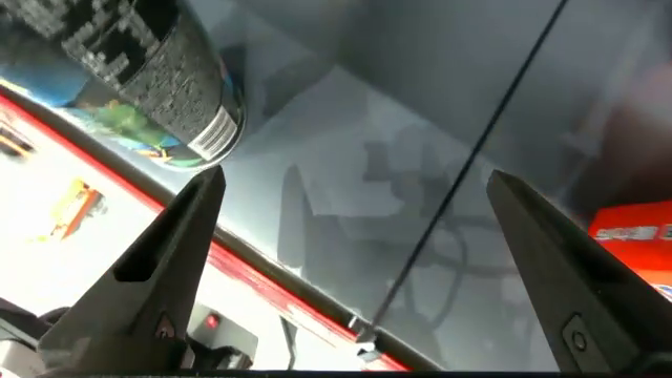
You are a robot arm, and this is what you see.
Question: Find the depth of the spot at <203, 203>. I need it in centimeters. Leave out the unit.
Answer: 10

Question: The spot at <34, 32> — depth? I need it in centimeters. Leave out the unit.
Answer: 8

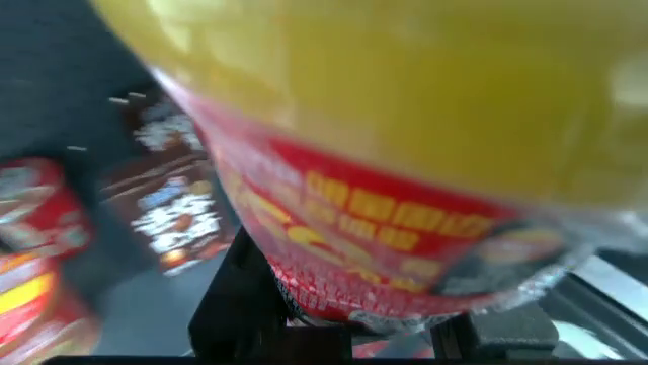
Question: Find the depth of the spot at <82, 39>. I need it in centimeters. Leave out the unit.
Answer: 33

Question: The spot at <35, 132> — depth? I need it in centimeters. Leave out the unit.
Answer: 36

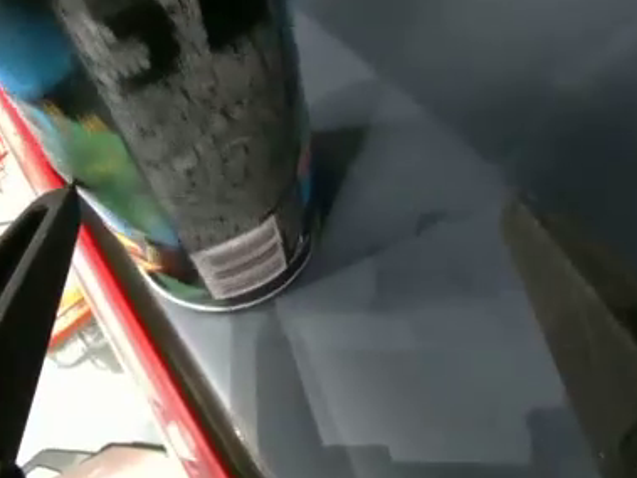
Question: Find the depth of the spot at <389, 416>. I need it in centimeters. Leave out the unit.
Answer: 17

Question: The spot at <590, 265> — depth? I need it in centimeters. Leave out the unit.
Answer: 10

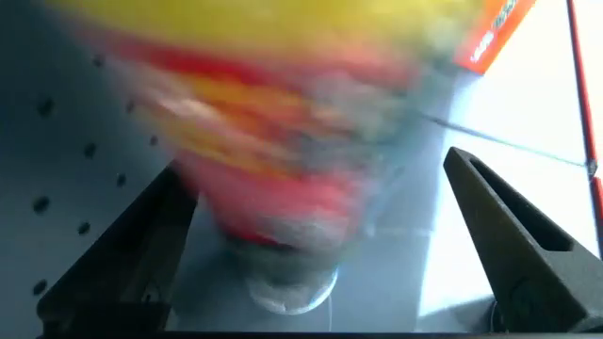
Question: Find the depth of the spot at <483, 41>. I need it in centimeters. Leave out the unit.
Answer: 29

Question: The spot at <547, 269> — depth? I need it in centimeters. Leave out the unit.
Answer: 7

